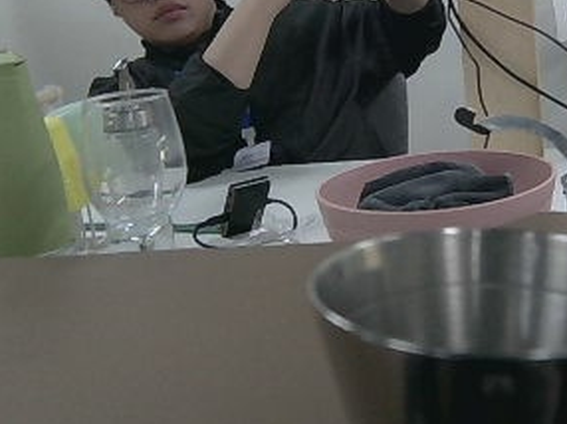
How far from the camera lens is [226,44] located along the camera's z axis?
4.067 ft

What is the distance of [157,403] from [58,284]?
197 millimetres

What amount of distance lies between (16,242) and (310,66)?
77.5 cm

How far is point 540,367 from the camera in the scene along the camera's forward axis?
0.16 m

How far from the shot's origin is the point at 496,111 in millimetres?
1119

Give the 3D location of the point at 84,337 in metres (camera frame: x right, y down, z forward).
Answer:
(-0.101, 0.064, 0.501)

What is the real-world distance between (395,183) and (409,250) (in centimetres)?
48.8

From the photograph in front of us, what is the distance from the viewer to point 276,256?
58.2 centimetres

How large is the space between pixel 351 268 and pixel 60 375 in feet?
0.87

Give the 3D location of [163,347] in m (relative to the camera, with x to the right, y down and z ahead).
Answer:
(-0.057, 0.065, 0.471)

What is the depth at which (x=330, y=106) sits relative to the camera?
1422mm

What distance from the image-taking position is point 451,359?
165 millimetres

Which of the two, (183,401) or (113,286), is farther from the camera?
(113,286)

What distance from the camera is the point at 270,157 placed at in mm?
1359

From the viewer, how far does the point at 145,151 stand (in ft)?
2.30

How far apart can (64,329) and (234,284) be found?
0.09 meters

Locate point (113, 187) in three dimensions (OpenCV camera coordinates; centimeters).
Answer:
(-12.5, -1.9, 71.2)

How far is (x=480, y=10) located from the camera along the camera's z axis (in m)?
1.10

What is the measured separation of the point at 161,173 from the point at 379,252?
0.49 m
